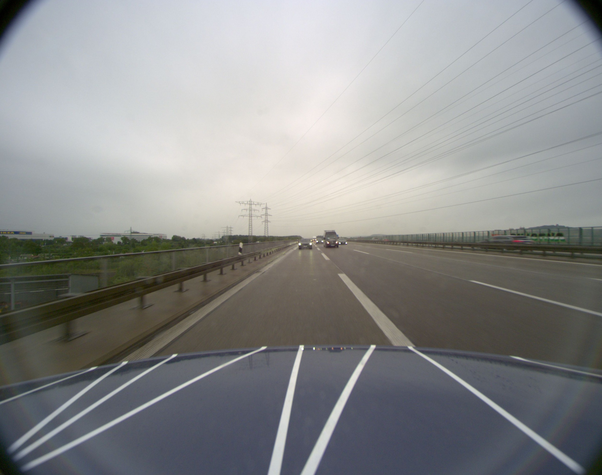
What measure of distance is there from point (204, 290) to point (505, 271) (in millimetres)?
12543

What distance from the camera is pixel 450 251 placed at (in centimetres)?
2113

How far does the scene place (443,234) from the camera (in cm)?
5391

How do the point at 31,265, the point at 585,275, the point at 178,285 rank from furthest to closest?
the point at 31,265 > the point at 585,275 > the point at 178,285

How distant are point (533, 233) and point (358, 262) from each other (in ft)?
119

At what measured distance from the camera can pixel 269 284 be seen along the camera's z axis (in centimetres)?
756

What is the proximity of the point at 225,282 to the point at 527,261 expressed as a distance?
55.8 ft

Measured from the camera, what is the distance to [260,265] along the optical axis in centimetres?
1236

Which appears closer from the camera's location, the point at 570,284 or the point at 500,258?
the point at 570,284

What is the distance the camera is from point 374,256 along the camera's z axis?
1804 centimetres

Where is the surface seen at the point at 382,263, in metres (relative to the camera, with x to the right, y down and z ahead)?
(5.17, 1.49, 13.53)

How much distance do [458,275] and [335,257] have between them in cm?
991

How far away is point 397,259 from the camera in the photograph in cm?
1518

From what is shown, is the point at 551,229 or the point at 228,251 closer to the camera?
the point at 228,251

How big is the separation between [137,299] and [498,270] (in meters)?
13.5

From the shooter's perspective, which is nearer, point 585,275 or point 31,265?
point 585,275

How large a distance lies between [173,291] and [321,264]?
389 inches

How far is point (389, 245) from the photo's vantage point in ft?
115

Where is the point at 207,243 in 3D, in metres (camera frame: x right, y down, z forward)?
(-24.45, 0.95, 54.40)

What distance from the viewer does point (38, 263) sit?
67251mm

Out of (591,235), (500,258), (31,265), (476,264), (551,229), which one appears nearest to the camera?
(476,264)

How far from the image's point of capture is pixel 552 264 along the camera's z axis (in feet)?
37.2

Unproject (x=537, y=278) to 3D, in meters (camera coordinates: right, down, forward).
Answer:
(8.76, 1.43, 7.87)
